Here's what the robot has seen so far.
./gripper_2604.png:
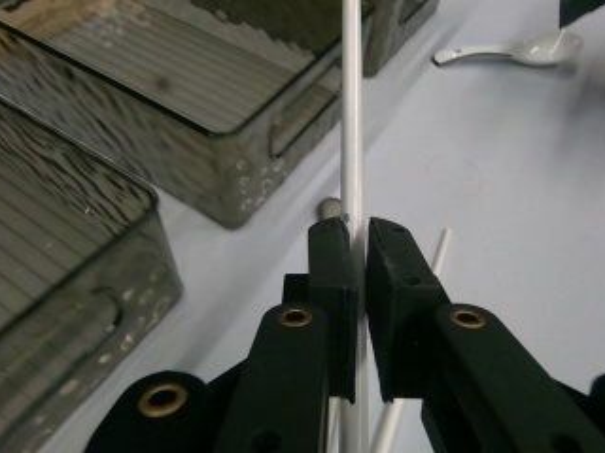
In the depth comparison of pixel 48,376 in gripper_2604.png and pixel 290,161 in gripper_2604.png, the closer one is pixel 48,376 in gripper_2604.png.
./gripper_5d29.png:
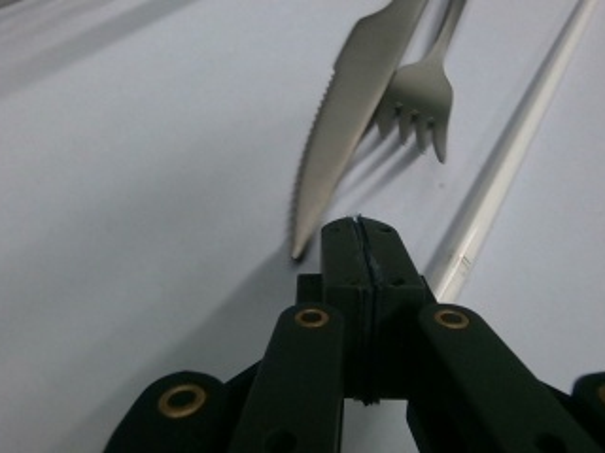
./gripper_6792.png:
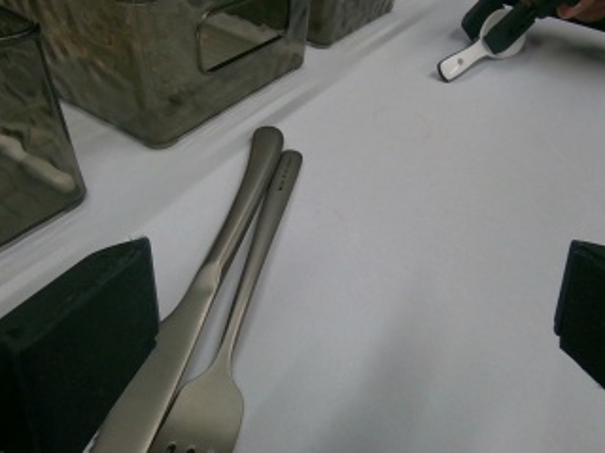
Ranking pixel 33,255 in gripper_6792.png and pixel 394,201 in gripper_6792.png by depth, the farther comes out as pixel 394,201 in gripper_6792.png.
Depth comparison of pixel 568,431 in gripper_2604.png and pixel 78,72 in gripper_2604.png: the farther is pixel 78,72 in gripper_2604.png.
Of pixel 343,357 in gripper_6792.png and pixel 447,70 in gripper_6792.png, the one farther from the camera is pixel 447,70 in gripper_6792.png.
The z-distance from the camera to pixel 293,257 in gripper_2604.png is 0.239 metres.
